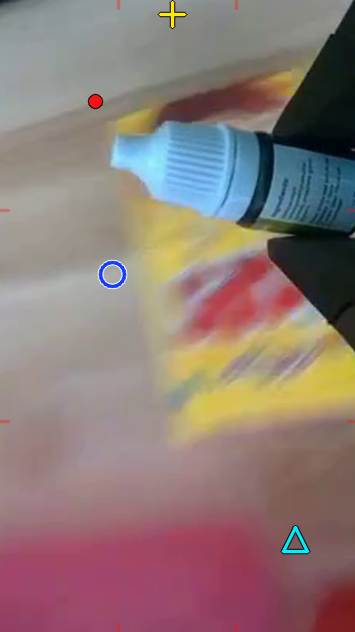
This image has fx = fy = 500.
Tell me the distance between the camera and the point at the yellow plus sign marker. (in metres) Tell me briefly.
Around 0.217 meters.

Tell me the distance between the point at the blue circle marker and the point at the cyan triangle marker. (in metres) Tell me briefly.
0.136 meters or so.

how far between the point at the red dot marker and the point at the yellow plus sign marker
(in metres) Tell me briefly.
About 0.055 meters.

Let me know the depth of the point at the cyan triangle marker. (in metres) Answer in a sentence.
I'd estimate 0.219 meters.

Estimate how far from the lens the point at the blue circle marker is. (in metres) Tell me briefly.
Close to 0.230 meters.

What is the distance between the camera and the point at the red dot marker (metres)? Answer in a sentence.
It's about 0.227 meters away.

